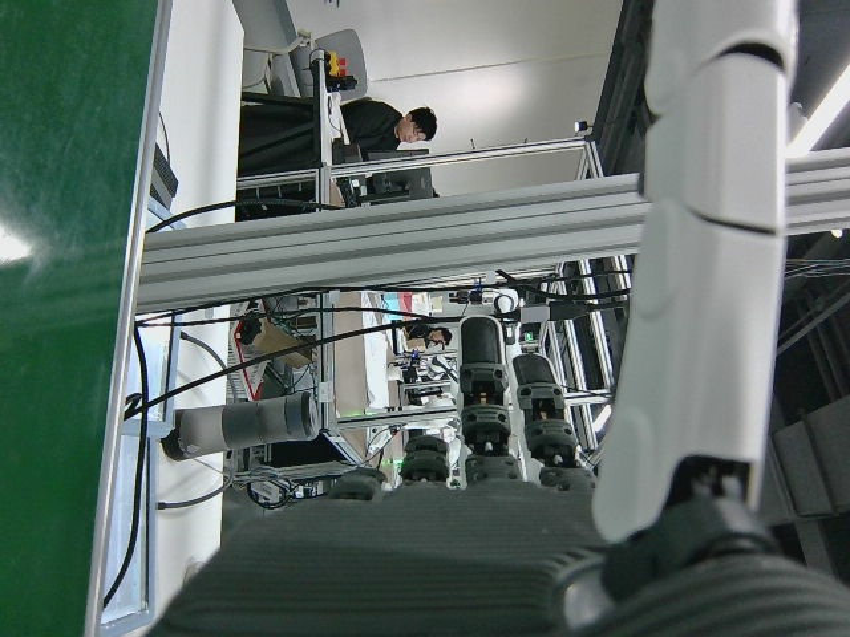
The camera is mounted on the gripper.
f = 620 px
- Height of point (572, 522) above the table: 18.7 centimeters
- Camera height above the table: 16.9 centimeters
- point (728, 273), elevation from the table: 21.1 centimeters
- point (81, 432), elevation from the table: 0.0 centimeters
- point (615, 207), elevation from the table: 32.4 centimeters
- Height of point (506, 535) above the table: 17.6 centimeters
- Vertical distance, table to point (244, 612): 13.8 centimeters
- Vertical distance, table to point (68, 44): 0.0 centimeters
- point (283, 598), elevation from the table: 14.3 centimeters
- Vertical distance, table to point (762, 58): 24.7 centimeters
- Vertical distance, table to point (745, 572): 20.3 centimeters
